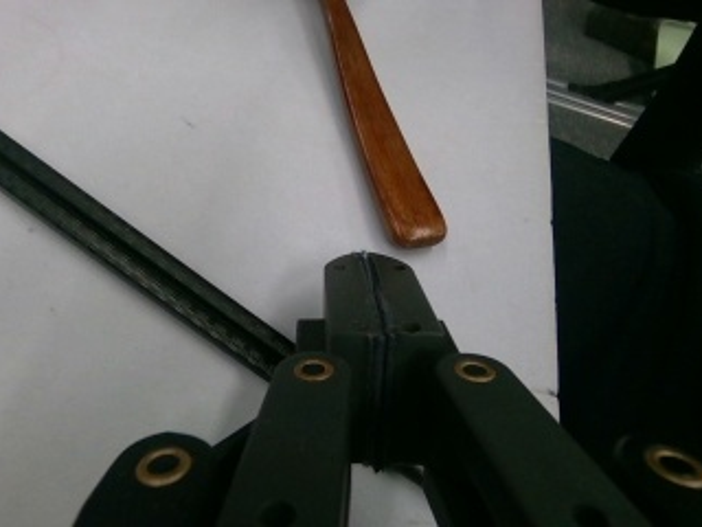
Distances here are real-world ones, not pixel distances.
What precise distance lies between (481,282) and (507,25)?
112 millimetres

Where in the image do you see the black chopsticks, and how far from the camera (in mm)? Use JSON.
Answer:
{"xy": [55, 203], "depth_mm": 111}

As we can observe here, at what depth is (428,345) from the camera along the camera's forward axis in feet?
0.252

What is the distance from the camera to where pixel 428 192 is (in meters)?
0.128

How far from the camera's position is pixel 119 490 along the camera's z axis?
0.166ft

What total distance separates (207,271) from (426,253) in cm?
5.7

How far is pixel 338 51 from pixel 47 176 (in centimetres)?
8.9

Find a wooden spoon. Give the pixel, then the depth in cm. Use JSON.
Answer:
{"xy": [380, 141], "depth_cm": 13.2}

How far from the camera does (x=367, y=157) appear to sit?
131mm

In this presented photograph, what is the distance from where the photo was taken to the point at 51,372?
9.6 cm

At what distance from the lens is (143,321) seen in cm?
10.5

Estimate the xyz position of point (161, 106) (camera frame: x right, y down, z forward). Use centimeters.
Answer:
(-5.4, -4.5, 13.3)

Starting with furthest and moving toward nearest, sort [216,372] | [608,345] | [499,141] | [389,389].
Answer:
[608,345]
[499,141]
[216,372]
[389,389]

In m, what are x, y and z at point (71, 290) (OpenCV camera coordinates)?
(-0.063, 0.006, 0.104)

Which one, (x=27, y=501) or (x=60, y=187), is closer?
(x=27, y=501)

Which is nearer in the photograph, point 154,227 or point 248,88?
point 154,227

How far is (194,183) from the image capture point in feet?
0.405

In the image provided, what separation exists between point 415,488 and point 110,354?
0.069 m

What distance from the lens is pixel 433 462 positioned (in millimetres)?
76
